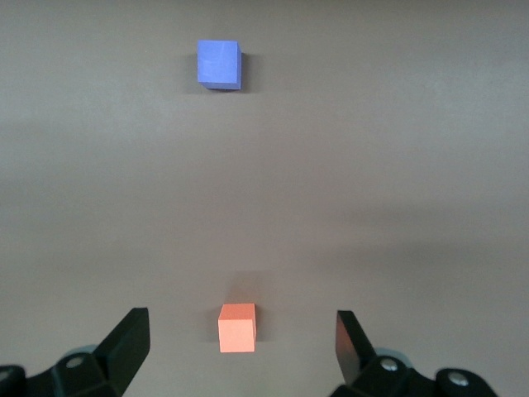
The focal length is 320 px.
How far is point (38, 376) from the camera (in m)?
0.10
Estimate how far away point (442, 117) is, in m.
0.54
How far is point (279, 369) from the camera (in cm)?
63.0
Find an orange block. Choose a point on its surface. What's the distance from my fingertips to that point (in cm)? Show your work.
Where the fingertips would meet: at (245, 316), depth ~ 16.4 cm
Orange block: at (237, 327), depth ~ 55.2 cm
Forward = object depth - fingertip depth = 55.2 - 16.4 = 38.8 cm
Right of the fingertips ~ -3.9 cm
Down from the fingertips ~ 16.0 cm
Total distance = sqrt(forward**2 + right**2 + down**2) = sqrt(38.8**2 + (-3.9)**2 + 16.0**2) = 42.2 cm
